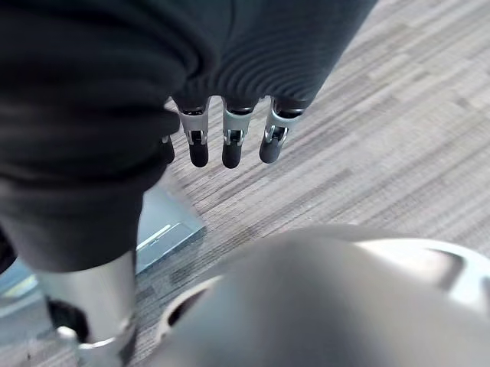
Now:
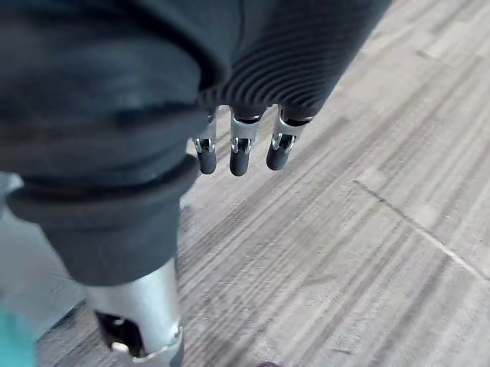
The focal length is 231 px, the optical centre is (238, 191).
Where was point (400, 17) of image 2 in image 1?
[482, 58]
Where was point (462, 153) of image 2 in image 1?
[468, 238]
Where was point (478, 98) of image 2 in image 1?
out of view
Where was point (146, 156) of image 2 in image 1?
on the gripper
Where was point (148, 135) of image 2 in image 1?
on the gripper
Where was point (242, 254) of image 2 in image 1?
hidden
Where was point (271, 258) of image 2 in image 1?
hidden
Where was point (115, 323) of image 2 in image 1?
on the gripper
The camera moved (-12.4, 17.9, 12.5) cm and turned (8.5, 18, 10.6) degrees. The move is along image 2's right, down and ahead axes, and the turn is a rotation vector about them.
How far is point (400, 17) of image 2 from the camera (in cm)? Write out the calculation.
Match in image 1: (482, 58)
Lens distortion: too large to triangulate
Estimated depth ≈ 68.4 cm
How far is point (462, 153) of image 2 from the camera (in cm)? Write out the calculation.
Match in image 1: (468, 238)
Lens distortion: small
Without the rotation = (468, 238) rotated by (-8.5, -18, -10.6) degrees = (365, 231)
Disparity in x = 365 - 462 = -97 px
Pixels from centre = 365 - 238 = 127 px
Depth = (focal length · move right - pixels from centre · move ahead) / disparity = (231 · (-12.4) - 127 · 12.5) / (-97) = (-2864.4 - 1587.5) / (-97) = -4451.9 / (-97) = 45.9 cm
